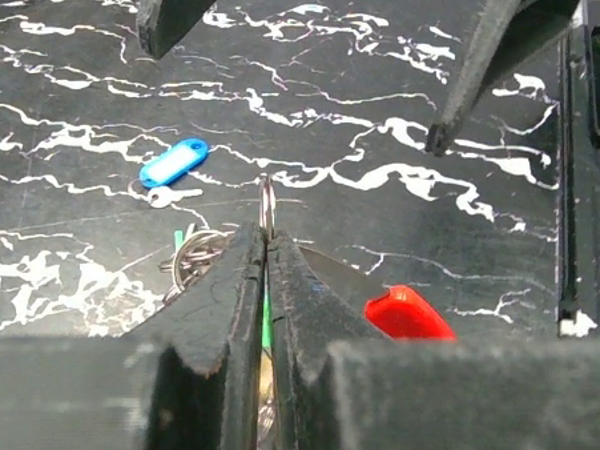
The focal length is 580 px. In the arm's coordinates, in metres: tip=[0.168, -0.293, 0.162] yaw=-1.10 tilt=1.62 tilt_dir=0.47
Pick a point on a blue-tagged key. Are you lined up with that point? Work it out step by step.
Blue-tagged key: at (173, 163)
Spot straight below the gripper: (289, 430)
Offset right in the image: about -0.071 m
Offset up in the image: about 0.160 m
Image right, in the arm's axes = (cos(yaw), sin(yaw)) = (cos(-1.10), sin(-1.10)) = (0.454, -0.891)
Image up, in the arm's axes = (-sin(yaw), cos(yaw)) = (0.891, 0.454)
Move = offset right * image right + offset up * image up = -0.071 * (0.454, -0.891) + 0.160 * (0.891, 0.454) = (0.110, 0.136) m
Goal = tip + move = (0.168, -0.293) + (0.110, 0.136) = (0.278, -0.157) m
Distance to move = sqrt(0.110^2 + 0.136^2) = 0.175 m
Lined up (within 0.02 m)? 0.175 >= 0.02, so no
